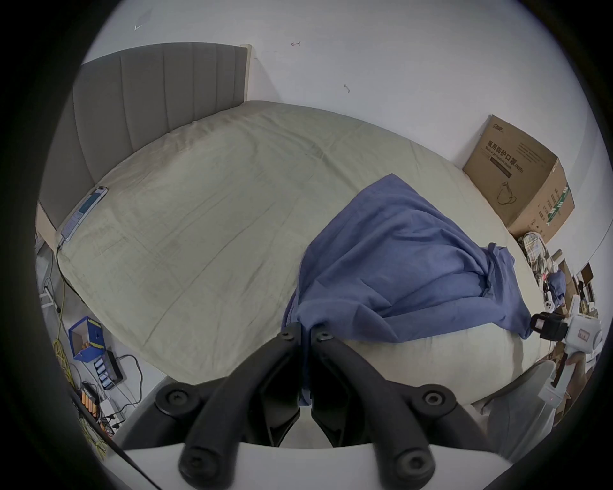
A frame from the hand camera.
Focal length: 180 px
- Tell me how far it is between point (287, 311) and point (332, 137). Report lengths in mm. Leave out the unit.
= 540
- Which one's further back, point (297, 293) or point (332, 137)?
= point (332, 137)
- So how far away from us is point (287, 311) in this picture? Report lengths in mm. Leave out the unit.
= 169
